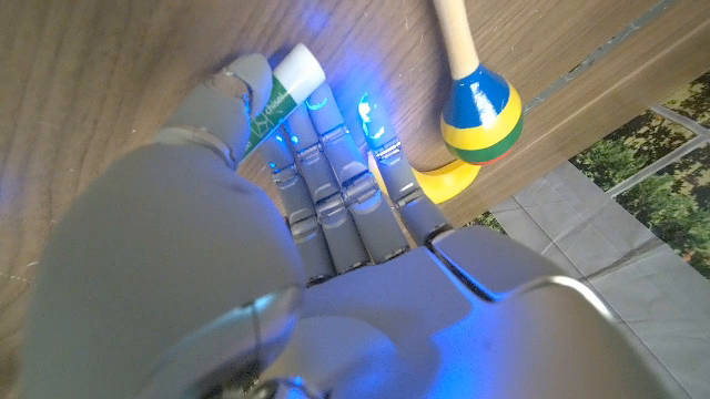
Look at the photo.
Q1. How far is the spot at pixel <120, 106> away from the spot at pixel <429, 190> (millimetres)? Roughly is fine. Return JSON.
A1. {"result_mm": 244}

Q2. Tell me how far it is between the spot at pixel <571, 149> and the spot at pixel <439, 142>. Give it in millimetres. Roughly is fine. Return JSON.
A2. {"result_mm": 321}

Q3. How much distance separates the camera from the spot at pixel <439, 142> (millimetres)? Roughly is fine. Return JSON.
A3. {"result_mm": 253}

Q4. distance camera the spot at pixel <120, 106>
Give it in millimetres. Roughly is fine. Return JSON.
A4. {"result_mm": 124}

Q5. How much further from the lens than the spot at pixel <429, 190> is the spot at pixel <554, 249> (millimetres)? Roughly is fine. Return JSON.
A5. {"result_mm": 172}

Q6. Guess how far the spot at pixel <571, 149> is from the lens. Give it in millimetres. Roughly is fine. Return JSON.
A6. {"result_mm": 412}

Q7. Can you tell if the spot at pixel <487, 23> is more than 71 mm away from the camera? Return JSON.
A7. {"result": true}

